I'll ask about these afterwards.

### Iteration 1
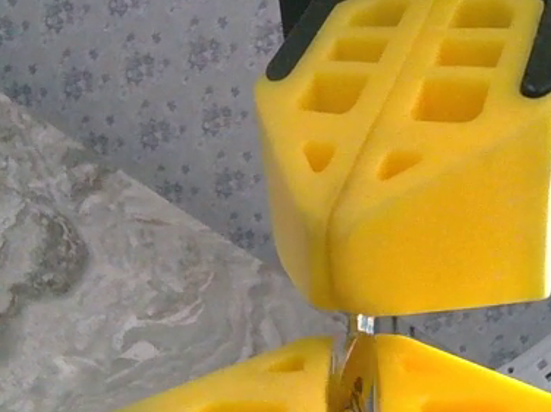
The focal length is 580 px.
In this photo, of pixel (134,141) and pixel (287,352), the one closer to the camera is pixel (287,352).
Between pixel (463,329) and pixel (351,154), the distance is 30.9 inches.
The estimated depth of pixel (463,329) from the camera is 31.4 inches.

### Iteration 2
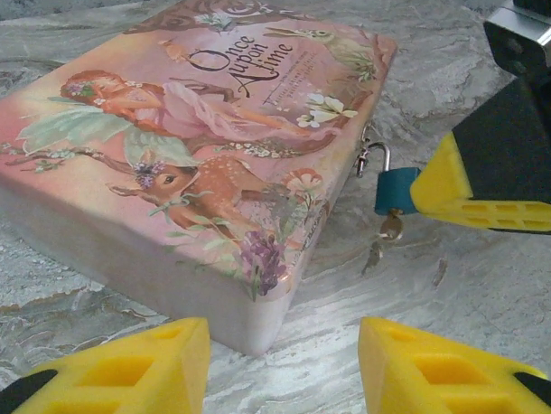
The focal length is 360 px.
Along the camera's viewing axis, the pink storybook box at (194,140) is 7.0 inches out.
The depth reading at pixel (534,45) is 6.7 inches.
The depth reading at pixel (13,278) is 8.3 inches.
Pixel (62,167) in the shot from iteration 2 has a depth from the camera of 6.3 inches.
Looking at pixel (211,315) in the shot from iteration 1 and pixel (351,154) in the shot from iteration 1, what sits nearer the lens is pixel (351,154) in the shot from iteration 1.
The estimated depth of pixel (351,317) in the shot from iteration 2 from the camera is 8.4 inches.
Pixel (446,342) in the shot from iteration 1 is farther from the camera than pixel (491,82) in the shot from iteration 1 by 28.8 inches.
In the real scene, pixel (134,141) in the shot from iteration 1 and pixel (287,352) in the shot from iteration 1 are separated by 28.6 inches, point to point.
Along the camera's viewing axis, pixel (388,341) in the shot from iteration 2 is 2.9 inches out.
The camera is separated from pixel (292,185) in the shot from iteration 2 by 6.5 inches.
